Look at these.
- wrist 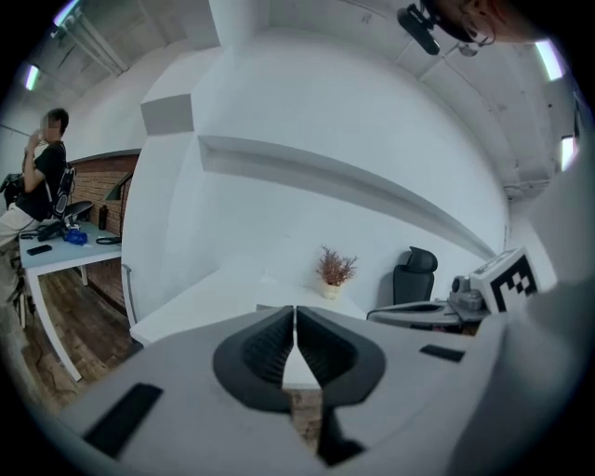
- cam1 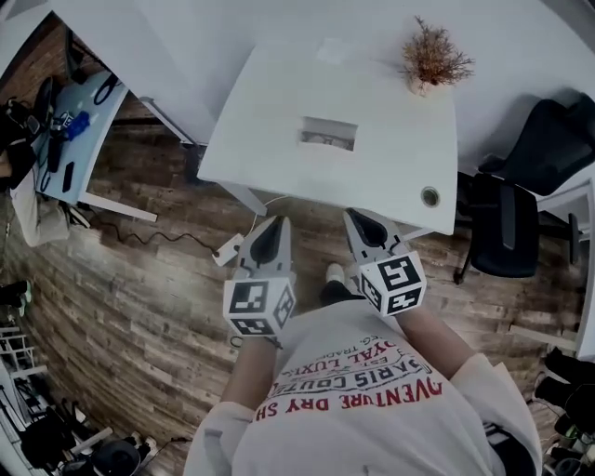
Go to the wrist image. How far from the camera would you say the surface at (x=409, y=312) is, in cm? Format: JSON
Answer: {"answer_cm": 11.9}
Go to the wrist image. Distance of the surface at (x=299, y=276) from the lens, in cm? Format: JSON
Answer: {"answer_cm": 82.7}
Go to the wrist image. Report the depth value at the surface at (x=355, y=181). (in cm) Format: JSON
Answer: {"answer_cm": 84.6}
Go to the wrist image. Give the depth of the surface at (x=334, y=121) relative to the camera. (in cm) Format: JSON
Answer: {"answer_cm": 64.5}
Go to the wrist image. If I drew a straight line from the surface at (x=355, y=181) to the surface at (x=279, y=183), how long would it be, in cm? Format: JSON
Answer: {"answer_cm": 48.7}
